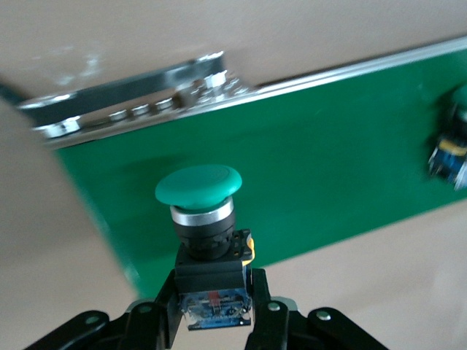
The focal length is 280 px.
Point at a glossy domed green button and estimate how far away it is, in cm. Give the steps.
Pixel: (198, 187)
Edges: (155, 196), (241, 179)
Size in pixels = √((241 − 155)² + (196 − 179)²) = 88 px
Actual size ≈ 4.0 cm
Depth = focal length × actual size / size in pixels = 280 × 4.0 / 88 = 12.7 cm
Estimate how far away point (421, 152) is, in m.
0.23
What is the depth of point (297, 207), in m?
0.23
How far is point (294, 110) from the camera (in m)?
0.19
